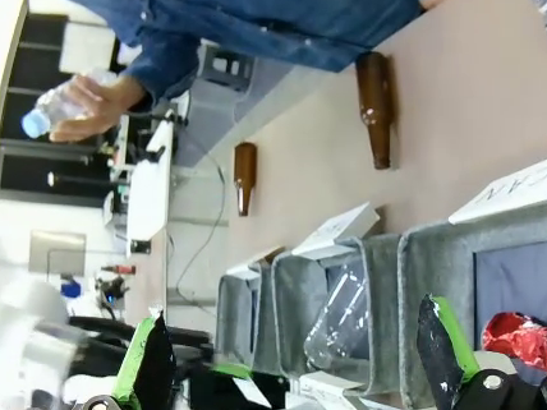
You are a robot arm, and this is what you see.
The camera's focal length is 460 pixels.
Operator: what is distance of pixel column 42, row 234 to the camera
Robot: 5412 mm
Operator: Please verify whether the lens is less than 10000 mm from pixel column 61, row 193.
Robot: yep
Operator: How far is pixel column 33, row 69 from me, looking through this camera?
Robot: 5415 mm
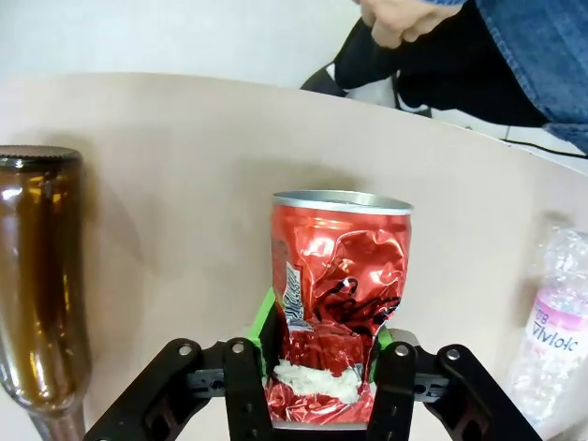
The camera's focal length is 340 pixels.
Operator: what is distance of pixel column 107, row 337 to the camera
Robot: 155 mm
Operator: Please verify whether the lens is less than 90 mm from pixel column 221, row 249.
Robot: nope
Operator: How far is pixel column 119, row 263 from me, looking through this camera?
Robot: 148 mm
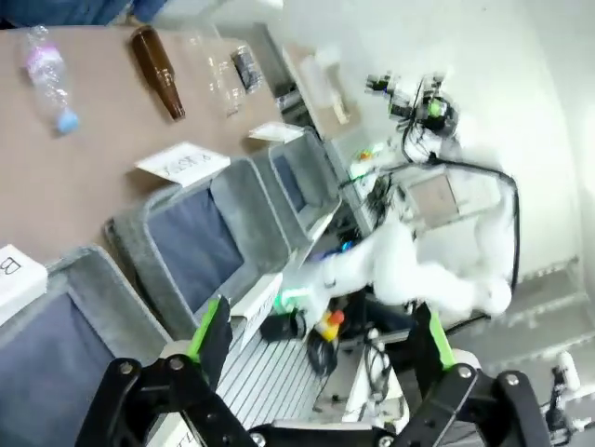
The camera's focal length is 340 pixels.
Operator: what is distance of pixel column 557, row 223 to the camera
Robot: 2389 mm
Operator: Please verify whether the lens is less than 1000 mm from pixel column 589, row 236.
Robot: nope
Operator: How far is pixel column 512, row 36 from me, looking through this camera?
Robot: 1976 mm
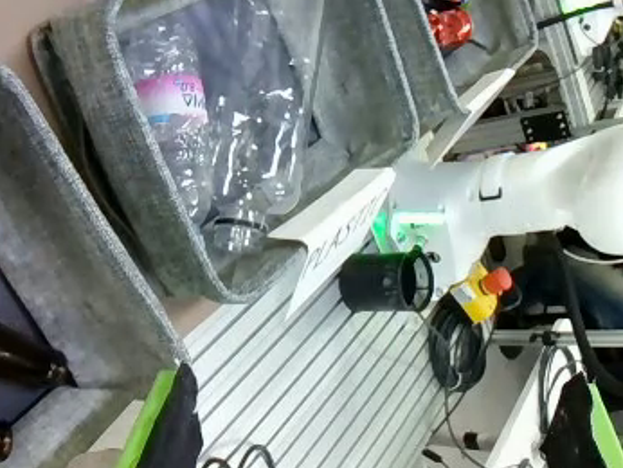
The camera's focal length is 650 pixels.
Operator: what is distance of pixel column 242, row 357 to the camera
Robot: 727 mm
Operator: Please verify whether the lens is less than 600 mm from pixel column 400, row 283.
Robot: nope
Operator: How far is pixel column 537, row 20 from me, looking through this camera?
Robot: 1696 mm
